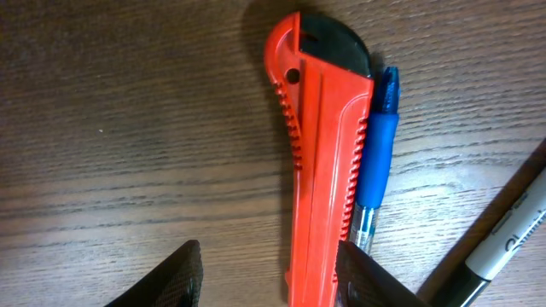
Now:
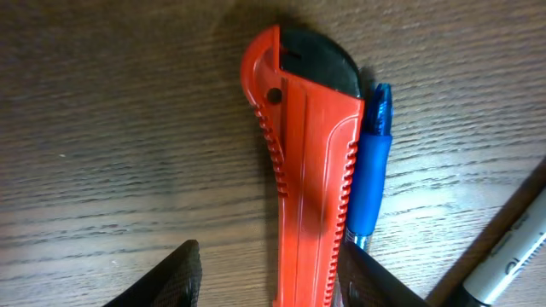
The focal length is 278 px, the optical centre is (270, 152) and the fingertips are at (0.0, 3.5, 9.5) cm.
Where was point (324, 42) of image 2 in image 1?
[338, 27]
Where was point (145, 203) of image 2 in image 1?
[172, 176]
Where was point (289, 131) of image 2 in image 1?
[306, 108]
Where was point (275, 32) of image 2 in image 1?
[295, 17]
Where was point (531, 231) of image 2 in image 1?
[530, 209]
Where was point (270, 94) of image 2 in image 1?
[289, 75]
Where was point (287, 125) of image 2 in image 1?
[304, 103]
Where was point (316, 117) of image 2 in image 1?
[331, 95]
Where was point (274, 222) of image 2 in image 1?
[289, 196]
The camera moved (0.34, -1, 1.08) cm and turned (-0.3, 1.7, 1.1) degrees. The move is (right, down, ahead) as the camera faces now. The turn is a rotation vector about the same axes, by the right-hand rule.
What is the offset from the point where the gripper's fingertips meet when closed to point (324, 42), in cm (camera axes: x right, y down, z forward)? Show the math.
In image 1: (338, 27)
Lens distortion: small
With the camera's turn undone = (338, 27) rotated by (0.3, -1.7, -1.1) degrees = (327, 25)
Disparity in y = 25 − 42 = -17 px
Pixels from centre = 25 − 152 = -127 px
Depth = (focal length × move down − pixels from centre × move ahead) ÷ disparity = (278 × (-1) − (-127) × 1.08) ÷ (-17) = (-278 − (-137.16)) ÷ (-17) = -140.84 ÷ (-17) = 8.3 cm
Right of the camera = (x − centre x) × depth ÷ focal length = (324 − 270) × 8.3 ÷ 278 = 1.6 cm
Down from the camera = (y − centre y) × depth ÷ focal length = (42 − 152) × 8.3 ÷ 278 = -3.3 cm
Offset = (right, down, depth) − fingertips = (1.6, -3.3, 8.3) − (0.0, 3.5, 9.5) = (1.6, -6.8, -1.2) cm
Between the fingers? no
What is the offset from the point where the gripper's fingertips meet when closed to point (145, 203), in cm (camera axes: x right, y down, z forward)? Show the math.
In image 1: (172, 176)
Lens distortion: small
With the camera's turn undone = (172, 176) rotated by (0.3, -1.7, -1.1) degrees = (163, 177)
Disparity in y = 177 − 203 = -26 px
Pixels from centre = 177 − 152 = 25 px
Depth = (focal length × move down − pixels from centre × move ahead) ÷ disparity = (278 × (-1) − 25 × 1.08) ÷ (-26) = (-278 − 27) ÷ (-26) = -305 ÷ (-26) = 11.7 cm
Right of the camera = (x − centre x) × depth ÷ focal length = (145 − 270) × 11.7 ÷ 278 = -5.3 cm
Down from the camera = (y − centre y) × depth ÷ focal length = (203 − 152) × 11.7 ÷ 278 = 2.1 cm
Offset = (right, down, depth) − fingertips = (-5.3, 2.1, 11.7) − (0.0, 3.5, 9.5) = (-5.3, -1.4, 2.2) cm
Between the fingers? no
